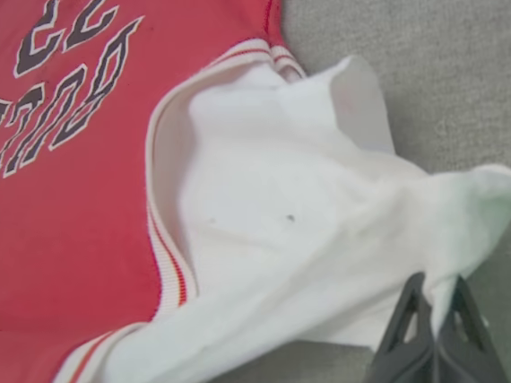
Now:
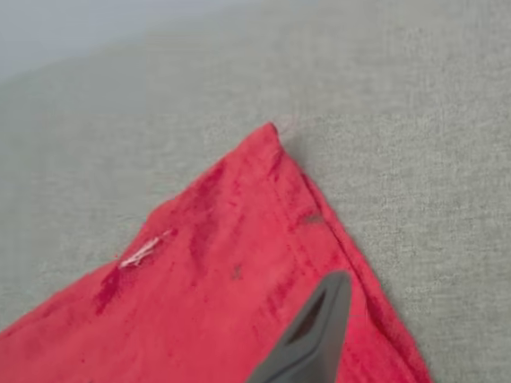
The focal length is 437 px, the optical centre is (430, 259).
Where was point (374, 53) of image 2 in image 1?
out of view
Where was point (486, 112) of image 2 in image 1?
out of view
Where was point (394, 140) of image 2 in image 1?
out of view
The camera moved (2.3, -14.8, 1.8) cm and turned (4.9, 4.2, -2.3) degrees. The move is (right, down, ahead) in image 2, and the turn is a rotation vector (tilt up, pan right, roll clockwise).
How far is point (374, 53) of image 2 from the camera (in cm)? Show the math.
Same point in image 1: out of view, so can't triangulate
Depth by eye ≈ 22.5 cm
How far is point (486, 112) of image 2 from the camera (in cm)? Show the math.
Same point in image 1: out of view, so can't triangulate
Depth by eye ≈ 18.7 cm
